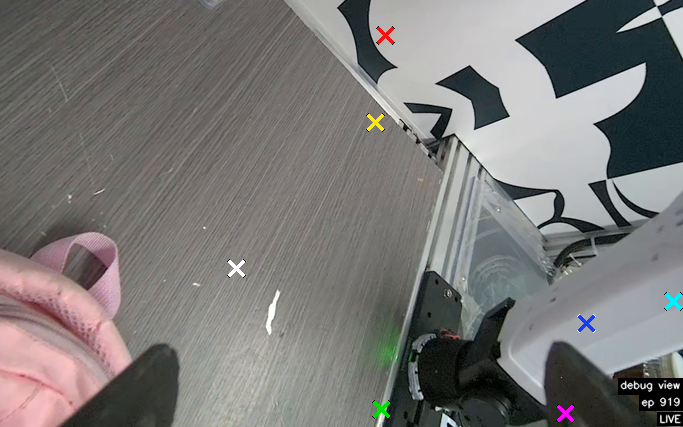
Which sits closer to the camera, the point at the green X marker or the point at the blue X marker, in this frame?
The point at the blue X marker
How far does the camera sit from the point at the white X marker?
Around 34.4 cm
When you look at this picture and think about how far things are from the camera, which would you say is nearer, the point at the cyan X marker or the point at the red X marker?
The point at the cyan X marker
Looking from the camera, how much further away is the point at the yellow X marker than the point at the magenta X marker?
Around 39.0 cm
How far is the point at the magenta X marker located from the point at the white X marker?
Around 28.9 cm
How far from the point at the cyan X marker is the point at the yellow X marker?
Around 34.3 cm
